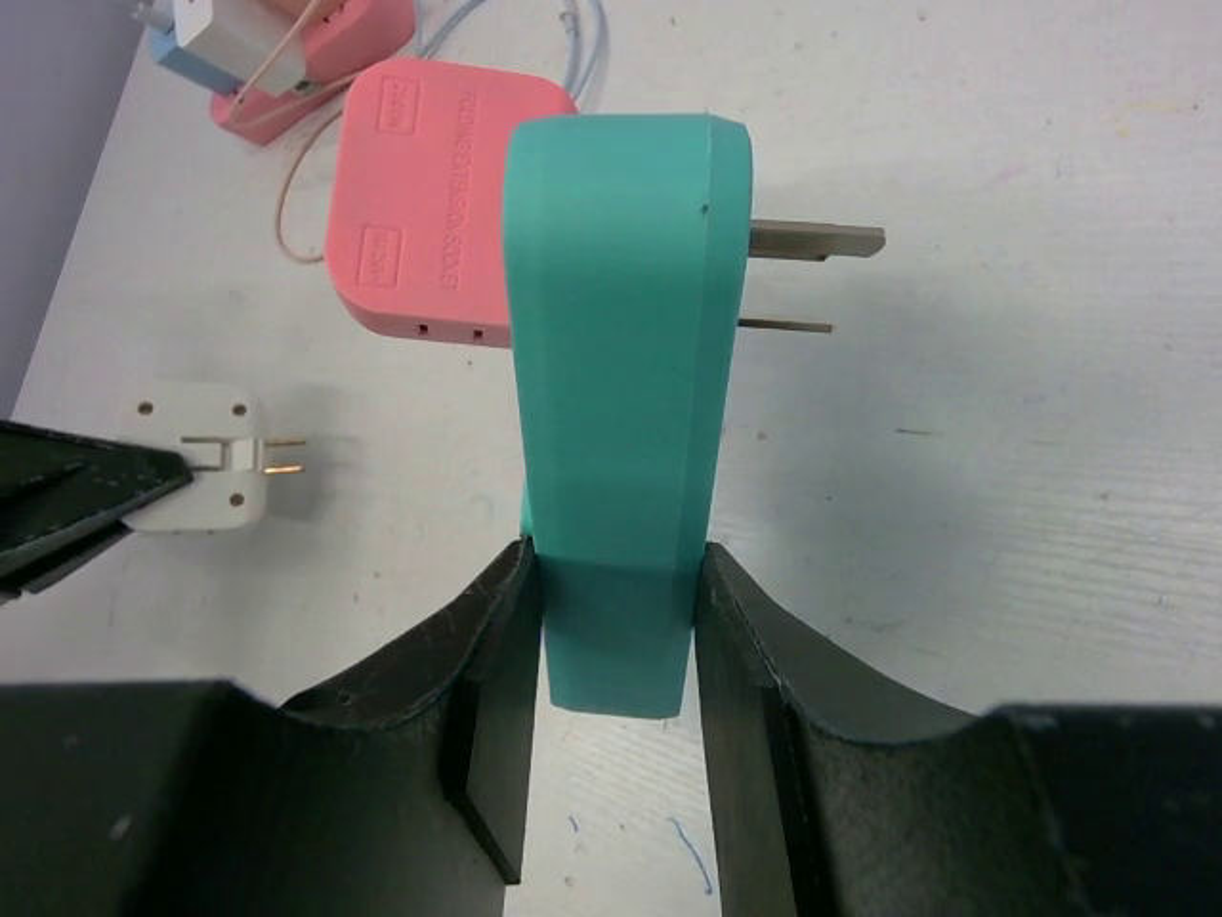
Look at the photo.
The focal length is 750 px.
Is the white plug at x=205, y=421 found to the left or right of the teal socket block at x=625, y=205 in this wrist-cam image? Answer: Left
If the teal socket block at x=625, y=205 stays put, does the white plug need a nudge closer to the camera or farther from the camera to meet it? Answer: Closer
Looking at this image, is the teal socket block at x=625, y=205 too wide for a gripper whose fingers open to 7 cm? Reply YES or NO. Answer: NO
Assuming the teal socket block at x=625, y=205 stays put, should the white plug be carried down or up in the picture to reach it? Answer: Up
